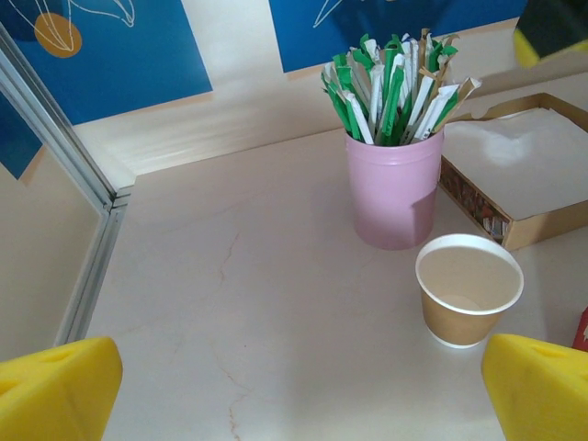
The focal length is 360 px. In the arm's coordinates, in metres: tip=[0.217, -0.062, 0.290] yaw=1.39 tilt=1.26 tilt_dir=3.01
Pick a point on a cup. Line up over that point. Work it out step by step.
Cup: pixel (470, 279)
Where the gripper would land: below the picture
Error right in the picture ≈ 0.142 m
Error up in the picture ≈ 0.184 m
Picture right, in the arm's axes = (cos(yaw), sin(yaw)) = (cos(1.39), sin(1.39)) = (0.180, 0.984)
Picture up, in the arm's axes = (-sin(yaw), cos(yaw)) = (-0.984, 0.180)
Move = error right · picture right + error up · picture up = 0.142 · (0.180, 0.984) + 0.184 · (-0.984, 0.180) = (-0.155, 0.173) m
Target = tip + move = (0.217, -0.062) + (-0.155, 0.173) = (0.062, 0.111) m
Length of the move = √((-0.155)² + 0.173²) = 0.232 m
Lined up to begin with (within 0.02 m)? 0.232 ≥ 0.02, so no
